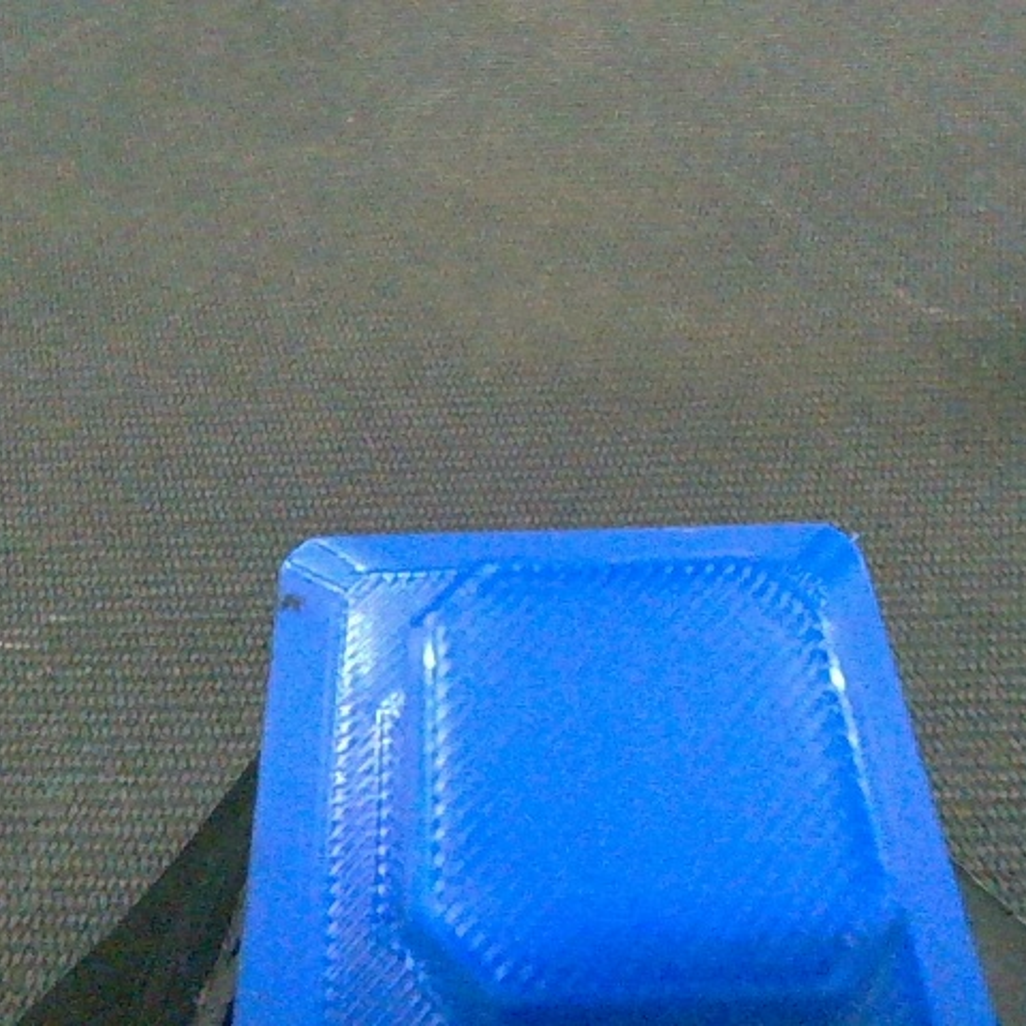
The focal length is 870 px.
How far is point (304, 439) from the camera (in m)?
0.164
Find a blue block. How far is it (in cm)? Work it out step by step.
Position in the image: (597, 779)
Endpoints: (261, 775), (924, 775)
Size in pixels = 924 − 261 = 663 px
Real size ≈ 4.8 cm
Depth = focal length × real size ÷ size in pixels = 870 × 4.8 ÷ 663 = 6.3 cm
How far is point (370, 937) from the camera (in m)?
0.057
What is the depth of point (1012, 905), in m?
0.117
